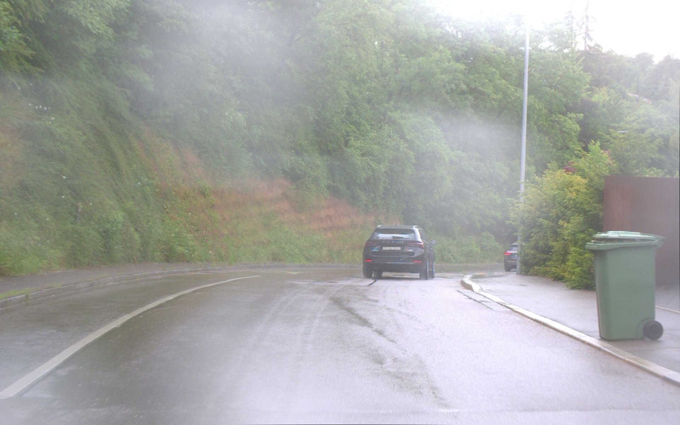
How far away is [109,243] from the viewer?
28.8m

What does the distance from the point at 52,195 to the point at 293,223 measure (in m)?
24.5

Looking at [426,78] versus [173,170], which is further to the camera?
[426,78]

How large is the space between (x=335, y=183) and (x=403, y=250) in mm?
27664

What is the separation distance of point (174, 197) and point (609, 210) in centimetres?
1917

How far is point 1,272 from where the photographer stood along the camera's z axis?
21.3 metres

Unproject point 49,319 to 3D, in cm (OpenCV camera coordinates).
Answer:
(-346, 133, 1455)

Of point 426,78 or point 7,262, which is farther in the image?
point 426,78

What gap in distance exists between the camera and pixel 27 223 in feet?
79.5

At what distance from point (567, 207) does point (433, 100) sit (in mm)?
46738

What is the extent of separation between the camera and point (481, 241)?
76.5 meters

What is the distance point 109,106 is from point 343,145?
2499cm

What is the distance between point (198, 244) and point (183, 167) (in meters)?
4.04

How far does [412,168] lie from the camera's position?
66.7m

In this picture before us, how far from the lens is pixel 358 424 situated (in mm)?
7820

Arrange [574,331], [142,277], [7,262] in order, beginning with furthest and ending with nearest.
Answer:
1. [142,277]
2. [7,262]
3. [574,331]

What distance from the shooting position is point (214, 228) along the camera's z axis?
40508mm

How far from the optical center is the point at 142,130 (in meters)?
37.8

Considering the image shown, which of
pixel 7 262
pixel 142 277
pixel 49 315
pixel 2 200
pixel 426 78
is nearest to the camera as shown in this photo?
pixel 49 315

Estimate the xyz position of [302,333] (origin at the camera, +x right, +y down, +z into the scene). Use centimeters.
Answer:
(-38, 136, 1331)

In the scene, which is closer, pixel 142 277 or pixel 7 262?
pixel 7 262

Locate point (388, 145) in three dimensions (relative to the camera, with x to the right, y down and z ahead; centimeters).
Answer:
(264, -322, 6302)

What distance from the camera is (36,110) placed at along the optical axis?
93.9ft
